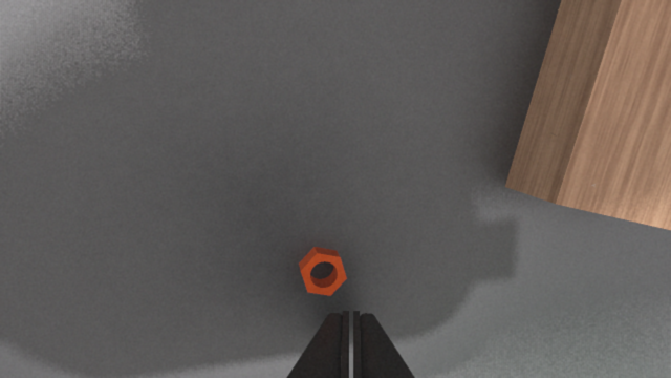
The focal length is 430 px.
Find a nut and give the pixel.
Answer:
[327,281]

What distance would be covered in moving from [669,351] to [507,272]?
62 millimetres

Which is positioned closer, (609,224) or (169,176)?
(169,176)

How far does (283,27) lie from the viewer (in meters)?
0.093

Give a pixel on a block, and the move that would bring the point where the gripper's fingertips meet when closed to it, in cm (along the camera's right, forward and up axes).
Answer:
[602,112], offset (5.1, -1.6, 5.0)

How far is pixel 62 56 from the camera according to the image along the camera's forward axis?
87 millimetres

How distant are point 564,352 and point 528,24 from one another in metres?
0.089

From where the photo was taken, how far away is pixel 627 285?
0.121 meters

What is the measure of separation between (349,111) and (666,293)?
10.7 cm

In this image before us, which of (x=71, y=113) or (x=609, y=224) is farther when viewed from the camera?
(x=609, y=224)

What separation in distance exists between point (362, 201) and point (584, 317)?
0.242ft

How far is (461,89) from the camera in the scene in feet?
0.335

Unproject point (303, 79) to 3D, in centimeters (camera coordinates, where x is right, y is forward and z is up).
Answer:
(-0.7, 9.6, 2.4)

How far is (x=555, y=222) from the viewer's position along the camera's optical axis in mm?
113

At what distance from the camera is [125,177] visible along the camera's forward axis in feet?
0.305

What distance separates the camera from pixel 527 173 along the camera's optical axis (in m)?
0.101

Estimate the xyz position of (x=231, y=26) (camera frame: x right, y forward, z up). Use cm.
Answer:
(-2.2, 9.1, 3.4)

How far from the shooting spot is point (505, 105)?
10.5 centimetres
